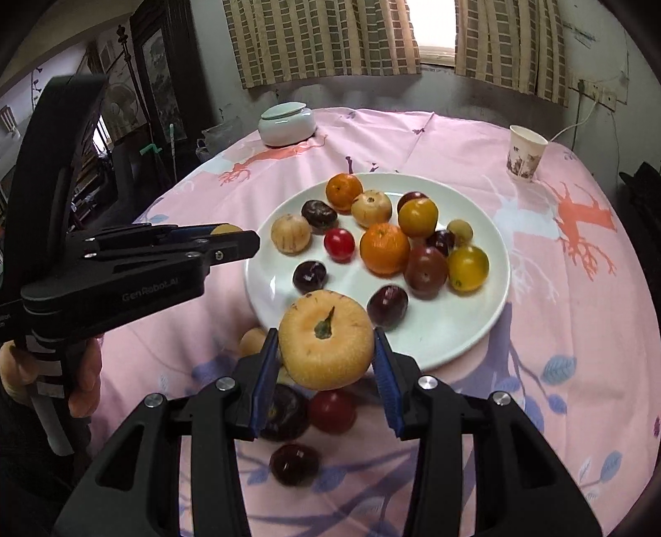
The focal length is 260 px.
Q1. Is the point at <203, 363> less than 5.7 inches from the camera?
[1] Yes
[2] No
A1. [2] No

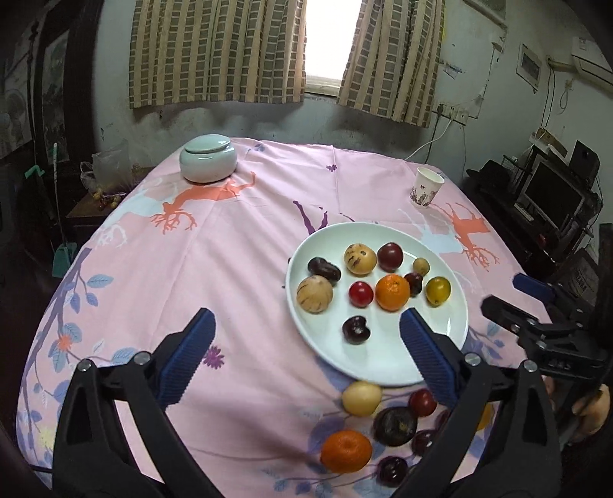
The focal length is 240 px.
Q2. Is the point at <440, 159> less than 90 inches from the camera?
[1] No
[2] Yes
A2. [2] Yes

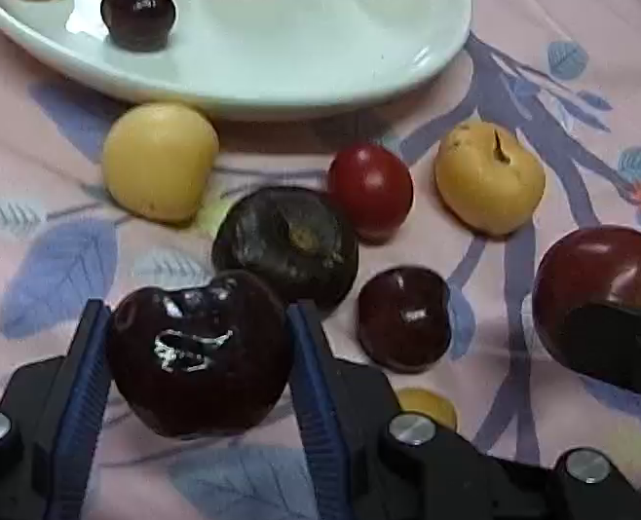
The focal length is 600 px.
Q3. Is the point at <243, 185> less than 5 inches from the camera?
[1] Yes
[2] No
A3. [2] No

